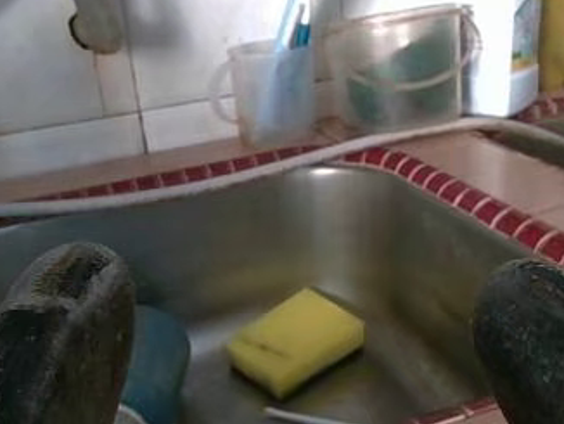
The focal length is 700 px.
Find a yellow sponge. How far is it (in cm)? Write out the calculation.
Position in the image: (305, 334)
Edge pixels: (246, 374), (343, 310)
Size in the image = sqrt((343 - 246)^2 + (374 - 310)^2) = 116 px
Actual size: about 9.3 cm
Distance = focal length * actual size / size in the image = 700 * 9.3 / 116 = 56.1 cm
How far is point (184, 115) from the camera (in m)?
0.59
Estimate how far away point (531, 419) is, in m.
0.09
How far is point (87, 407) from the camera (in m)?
0.08
